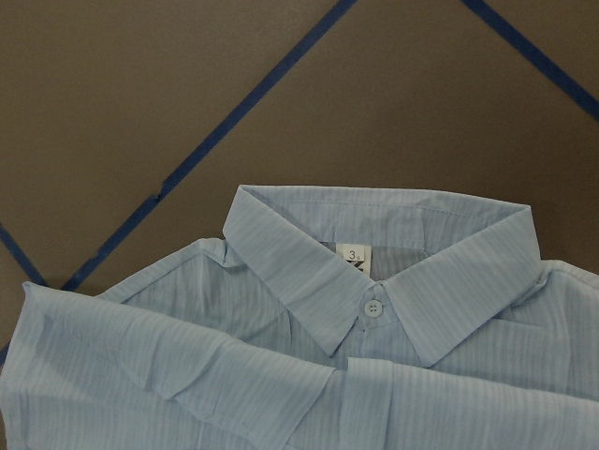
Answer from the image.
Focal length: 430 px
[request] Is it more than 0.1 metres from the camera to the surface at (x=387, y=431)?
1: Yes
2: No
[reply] 1
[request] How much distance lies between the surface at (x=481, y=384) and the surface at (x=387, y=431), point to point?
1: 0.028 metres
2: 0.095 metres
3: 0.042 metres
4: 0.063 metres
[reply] 4
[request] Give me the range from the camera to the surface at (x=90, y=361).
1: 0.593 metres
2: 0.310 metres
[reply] 2
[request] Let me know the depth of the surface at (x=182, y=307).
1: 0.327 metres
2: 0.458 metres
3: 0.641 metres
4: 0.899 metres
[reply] 1
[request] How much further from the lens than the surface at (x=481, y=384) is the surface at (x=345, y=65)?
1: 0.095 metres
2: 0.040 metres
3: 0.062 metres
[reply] 3
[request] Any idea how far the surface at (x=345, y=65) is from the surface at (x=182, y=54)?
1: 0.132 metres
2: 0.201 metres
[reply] 1
